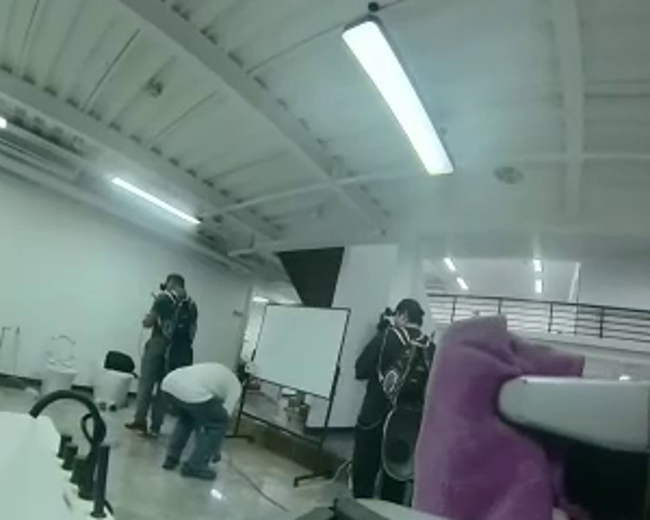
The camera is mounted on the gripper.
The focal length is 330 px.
(1) From this vantage point, how far off is point (475, 239)?
Solution: ~3.24 m
(2) 6 m — is point (252, 219) closer than that to the camera?
Solution: yes
(3) Give the 3D distance separating point (248, 57) and point (174, 388).
Solution: ~2.38 m
(4) So how far away from us is point (102, 345) in this picture?
Solution: ~3.97 m
(5) Which has the lower depth value, point (248, 57) or point (79, 150)?
Solution: point (248, 57)
(6) Is point (174, 388) farther from the camera than point (107, 343), or is it the other way around?
Solution: point (107, 343)
(7) Calculate the distance from point (102, 345) to point (107, 343).
Solution: ~0.07 m
